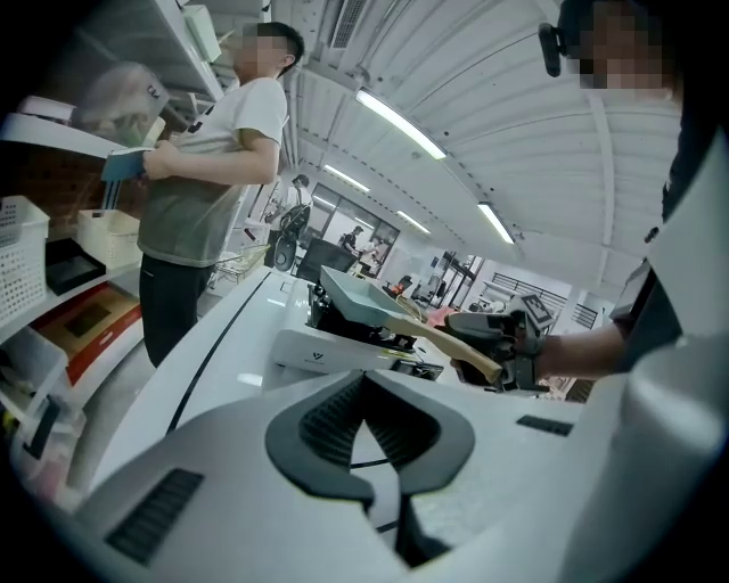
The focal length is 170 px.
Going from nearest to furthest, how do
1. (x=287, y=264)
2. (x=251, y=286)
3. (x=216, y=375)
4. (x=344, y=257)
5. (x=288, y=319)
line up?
(x=216, y=375), (x=288, y=319), (x=251, y=286), (x=344, y=257), (x=287, y=264)

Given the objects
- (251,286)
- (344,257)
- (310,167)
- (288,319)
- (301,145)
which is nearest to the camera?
(288,319)

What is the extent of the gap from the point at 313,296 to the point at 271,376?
18.9 cm

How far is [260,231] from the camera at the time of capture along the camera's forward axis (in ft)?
8.242

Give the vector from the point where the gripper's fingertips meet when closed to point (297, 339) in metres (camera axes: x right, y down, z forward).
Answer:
(-0.094, 0.012, 0.108)

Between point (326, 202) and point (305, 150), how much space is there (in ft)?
4.646

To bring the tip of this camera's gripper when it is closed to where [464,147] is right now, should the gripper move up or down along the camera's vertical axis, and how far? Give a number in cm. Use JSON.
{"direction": "up", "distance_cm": 188.1}

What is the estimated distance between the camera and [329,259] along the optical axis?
5.146ft

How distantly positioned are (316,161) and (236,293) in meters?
4.747

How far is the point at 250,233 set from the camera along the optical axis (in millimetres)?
2295

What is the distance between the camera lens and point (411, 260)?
15.560 feet

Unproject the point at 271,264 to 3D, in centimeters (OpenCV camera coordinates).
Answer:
(-112.6, -33.0, 197.7)

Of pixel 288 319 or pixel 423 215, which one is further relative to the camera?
pixel 423 215

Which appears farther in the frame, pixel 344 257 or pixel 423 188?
pixel 423 188

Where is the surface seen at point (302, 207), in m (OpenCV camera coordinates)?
(-0.710, -0.993, 1.860)

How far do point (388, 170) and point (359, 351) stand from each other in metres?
3.798

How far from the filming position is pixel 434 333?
0.655 ft

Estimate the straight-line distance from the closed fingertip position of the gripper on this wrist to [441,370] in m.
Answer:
0.288

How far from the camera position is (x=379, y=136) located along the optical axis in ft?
6.948

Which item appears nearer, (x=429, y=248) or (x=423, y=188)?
(x=423, y=188)

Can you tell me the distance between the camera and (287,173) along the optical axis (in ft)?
12.682

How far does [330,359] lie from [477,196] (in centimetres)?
310.6

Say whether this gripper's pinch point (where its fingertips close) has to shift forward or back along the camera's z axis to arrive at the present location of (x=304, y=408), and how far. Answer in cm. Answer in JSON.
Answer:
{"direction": "back", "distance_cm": 4.4}

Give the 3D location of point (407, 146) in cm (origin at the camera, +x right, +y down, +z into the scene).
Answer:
(68.4, -221.5, 211.3)

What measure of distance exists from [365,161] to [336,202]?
60.47 inches

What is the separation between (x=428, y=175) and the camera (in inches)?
103.21

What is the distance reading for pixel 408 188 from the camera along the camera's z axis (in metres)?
3.407
